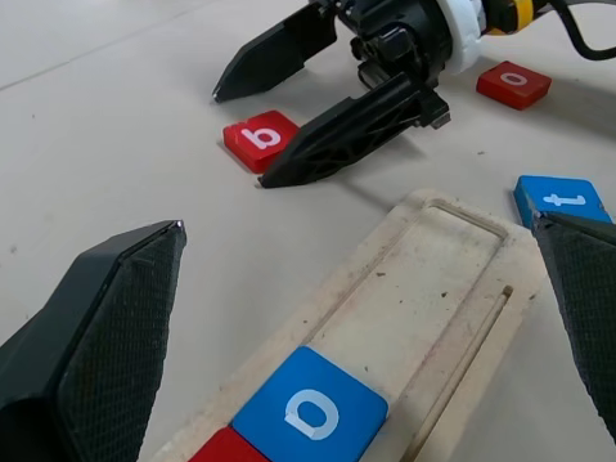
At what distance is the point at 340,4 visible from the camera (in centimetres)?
22.8

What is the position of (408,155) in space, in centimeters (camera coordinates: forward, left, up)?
(23.6, -4.7, 3.6)

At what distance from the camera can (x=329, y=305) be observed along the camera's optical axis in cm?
17.2

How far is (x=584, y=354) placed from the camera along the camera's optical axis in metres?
0.085

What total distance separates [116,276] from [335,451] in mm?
80

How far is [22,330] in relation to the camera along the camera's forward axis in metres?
0.066

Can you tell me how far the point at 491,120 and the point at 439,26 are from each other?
0.223ft

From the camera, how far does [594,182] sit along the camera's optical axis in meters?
0.224

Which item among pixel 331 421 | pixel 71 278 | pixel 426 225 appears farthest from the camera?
pixel 426 225

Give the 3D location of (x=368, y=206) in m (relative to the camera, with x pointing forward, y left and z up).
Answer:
(0.210, -0.025, 0.010)

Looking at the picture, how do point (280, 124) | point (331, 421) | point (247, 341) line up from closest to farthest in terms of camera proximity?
point (331, 421)
point (247, 341)
point (280, 124)

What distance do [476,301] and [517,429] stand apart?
42mm

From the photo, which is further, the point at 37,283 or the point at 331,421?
the point at 37,283

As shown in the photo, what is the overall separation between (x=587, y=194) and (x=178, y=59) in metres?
0.233

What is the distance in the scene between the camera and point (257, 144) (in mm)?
226

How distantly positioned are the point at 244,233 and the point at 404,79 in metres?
0.093

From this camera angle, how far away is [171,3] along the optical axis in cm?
36.5

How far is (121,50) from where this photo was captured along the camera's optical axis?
309 millimetres

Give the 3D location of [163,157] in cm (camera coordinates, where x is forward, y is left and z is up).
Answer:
(23.1, 6.6, 3.4)

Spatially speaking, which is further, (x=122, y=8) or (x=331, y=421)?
(x=122, y=8)

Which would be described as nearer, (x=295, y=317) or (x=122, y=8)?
(x=295, y=317)

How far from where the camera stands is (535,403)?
14.6 centimetres
